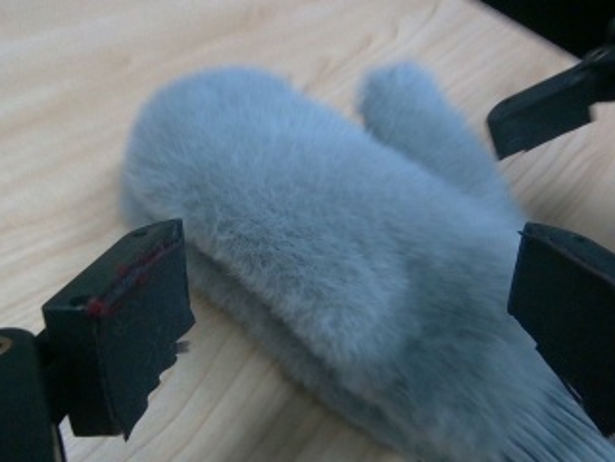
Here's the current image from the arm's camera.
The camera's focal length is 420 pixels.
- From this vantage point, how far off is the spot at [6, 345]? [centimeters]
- The camera is 6.2 cm from the spot at [6, 345].
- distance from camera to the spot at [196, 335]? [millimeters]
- The depth is 155 mm.
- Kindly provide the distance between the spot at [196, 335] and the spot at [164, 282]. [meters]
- Close to 0.078 m.
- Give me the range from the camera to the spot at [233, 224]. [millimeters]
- Its depth is about 119 mm.
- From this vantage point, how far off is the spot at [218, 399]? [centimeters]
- Close to 14.4 cm.
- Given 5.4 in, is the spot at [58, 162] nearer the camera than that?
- no
